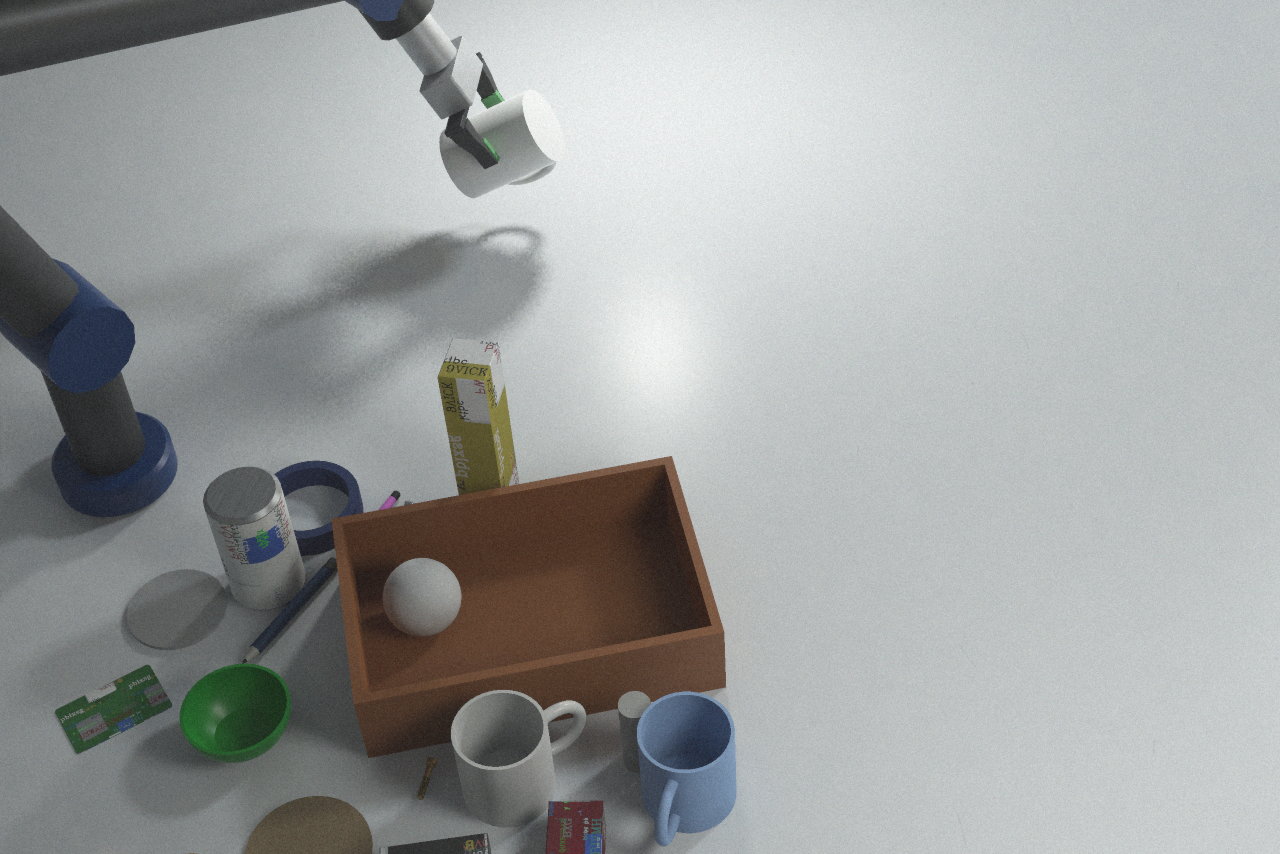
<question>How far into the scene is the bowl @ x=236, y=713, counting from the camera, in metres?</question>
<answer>Roughly 1.6 m</answer>
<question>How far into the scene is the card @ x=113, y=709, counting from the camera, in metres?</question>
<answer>Roughly 1.6 m</answer>
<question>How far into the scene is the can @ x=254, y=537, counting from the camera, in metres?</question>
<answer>Roughly 1.6 m</answer>
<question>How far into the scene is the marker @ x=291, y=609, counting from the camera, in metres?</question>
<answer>Roughly 1.7 m</answer>
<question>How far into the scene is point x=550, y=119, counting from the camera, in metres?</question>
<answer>Roughly 1.9 m</answer>
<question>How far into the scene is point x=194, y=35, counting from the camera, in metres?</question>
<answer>Roughly 2.3 m</answer>
